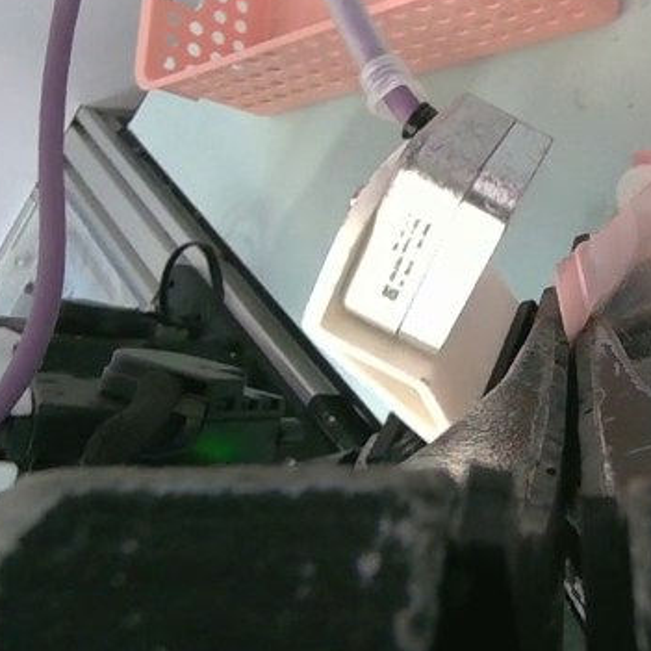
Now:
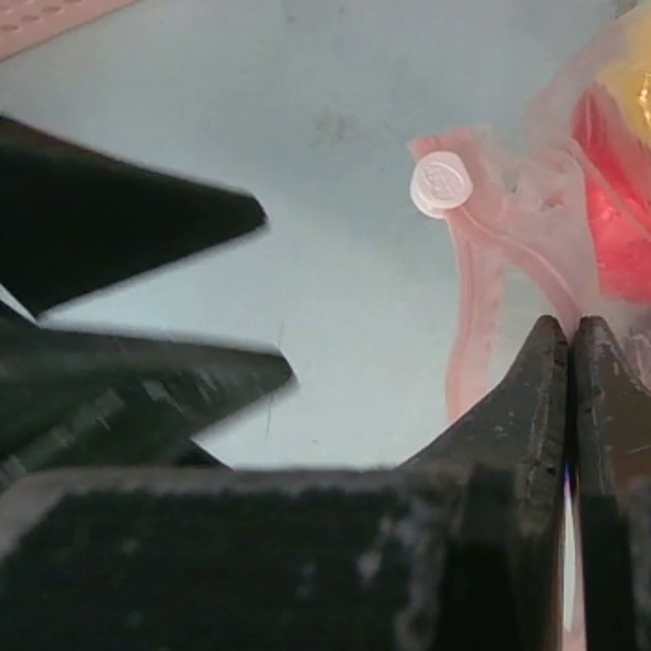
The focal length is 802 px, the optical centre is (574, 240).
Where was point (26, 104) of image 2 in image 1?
[332, 144]
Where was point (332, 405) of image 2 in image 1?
hidden
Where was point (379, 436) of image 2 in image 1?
hidden
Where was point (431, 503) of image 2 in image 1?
on the gripper
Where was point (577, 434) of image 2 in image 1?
on the gripper
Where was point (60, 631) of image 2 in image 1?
on the gripper
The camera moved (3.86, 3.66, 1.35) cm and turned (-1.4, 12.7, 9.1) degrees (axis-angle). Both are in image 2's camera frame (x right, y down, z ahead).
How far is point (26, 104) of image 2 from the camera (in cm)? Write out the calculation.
Match in image 1: (332, 144)
Lens distortion: too large to triangulate
Estimated depth ≈ 43.6 cm
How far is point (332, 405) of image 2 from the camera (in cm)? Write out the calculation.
Match in image 1: hidden, so can't triangulate
Estimated depth ≈ 36.1 cm
